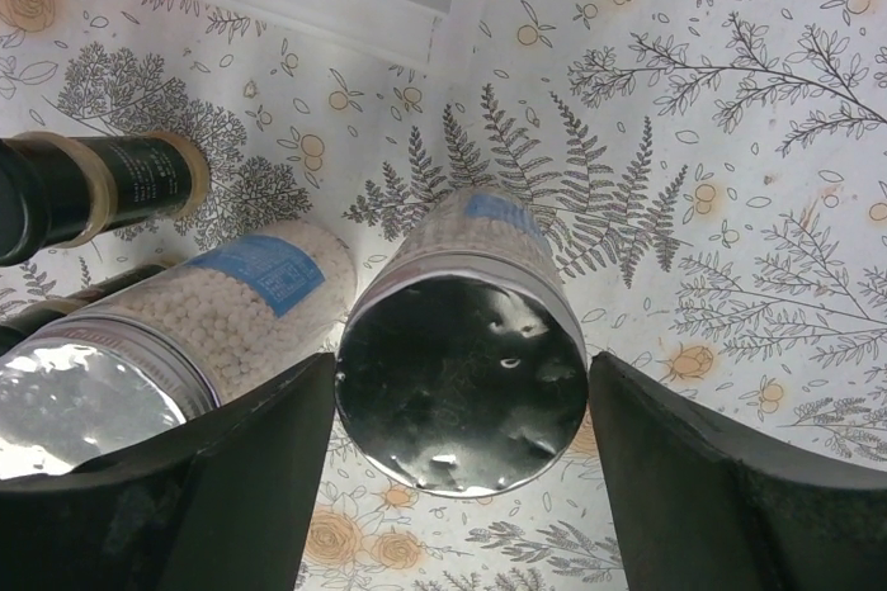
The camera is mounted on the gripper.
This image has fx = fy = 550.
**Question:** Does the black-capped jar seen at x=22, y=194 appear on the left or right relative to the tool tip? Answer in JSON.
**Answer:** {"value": "left"}

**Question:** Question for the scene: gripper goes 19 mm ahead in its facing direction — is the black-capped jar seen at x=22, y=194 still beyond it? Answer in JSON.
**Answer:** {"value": true}

